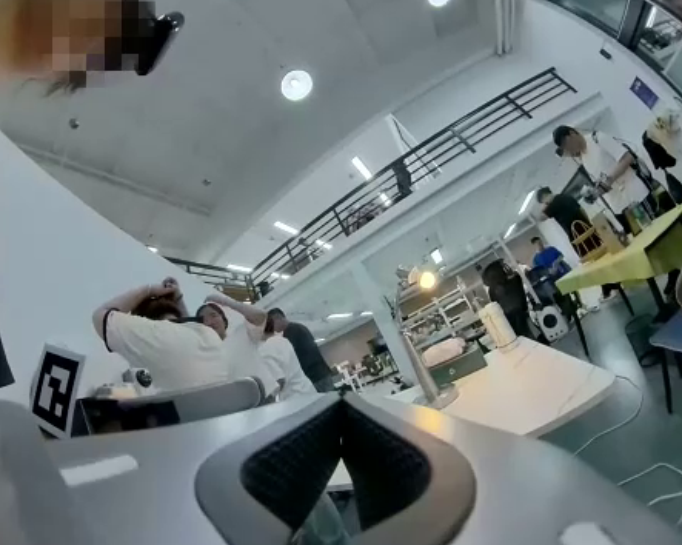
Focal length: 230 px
Relative to the camera, the lit lamp at pixel (x=427, y=280) sits at a depth of 2.3 ft.
The distance from the lit lamp at pixel (x=427, y=280) to the table at pixel (x=539, y=384) is 1.4 ft.
The camera's distance to the spot at (x=176, y=111) comes out to 11.0 ft.
The camera's distance to the table at pixel (x=539, y=384) comes out to 1.2 ft.
The z-distance from the camera to the spot at (x=248, y=113) is 13.1 ft.
The camera sees the spot at (x=328, y=265) at a depth of 13.2 ft.
The spot at (x=260, y=288) is at a depth of 17.0 ft.
